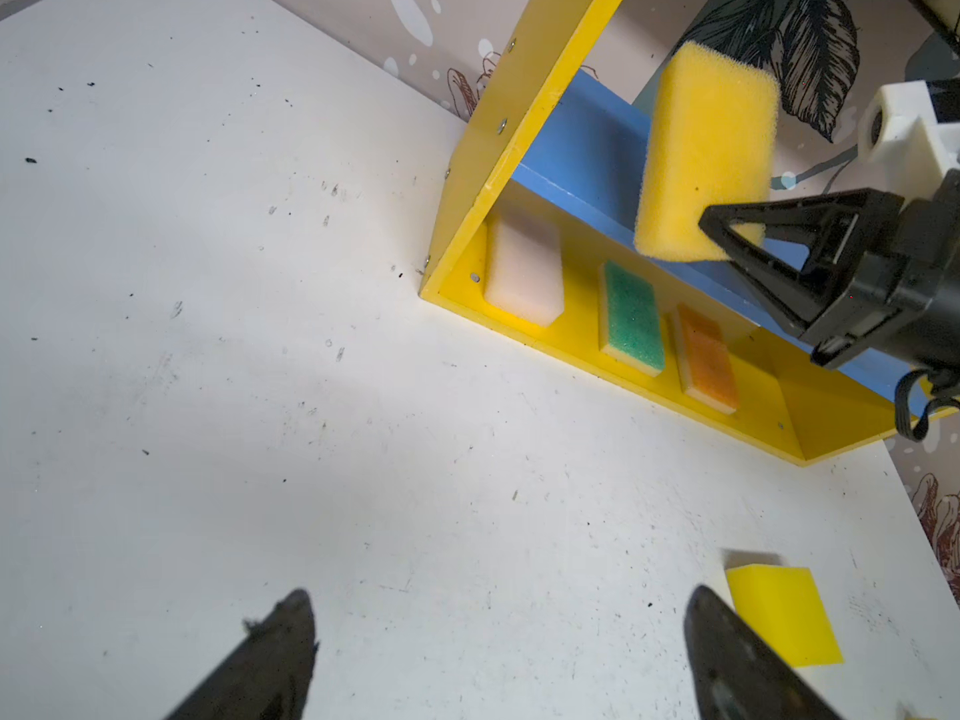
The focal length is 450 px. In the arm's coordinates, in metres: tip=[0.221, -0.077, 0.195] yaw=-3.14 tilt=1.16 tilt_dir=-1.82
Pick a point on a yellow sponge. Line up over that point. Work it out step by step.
Yellow sponge: pixel (709, 147)
Spot straight below the gripper: (307, 665)
Offset right in the picture ≈ 0.133 m
Offset up in the picture ≈ 0.234 m
Picture right, in the arm's axes = (cos(yaw), sin(yaw)) = (cos(-3.14), sin(-3.14)) = (-1.000, -0.002)
Picture up, in the arm's axes = (-sin(yaw), cos(yaw)) = (0.002, -1.000)
Move = offset right × picture right + offset up × picture up = 0.133 × (-1.000, -0.002) + 0.234 × (0.002, -1.000) = (-0.133, -0.234) m
Goal = tip + move = (0.221, -0.077) + (-0.133, -0.234) = (0.088, -0.311) m
Length of the move = √((-0.133)² + (-0.234)²) = 0.269 m
Lined up before moving (within 0.02 m)? 0.269 ≥ 0.02, so no
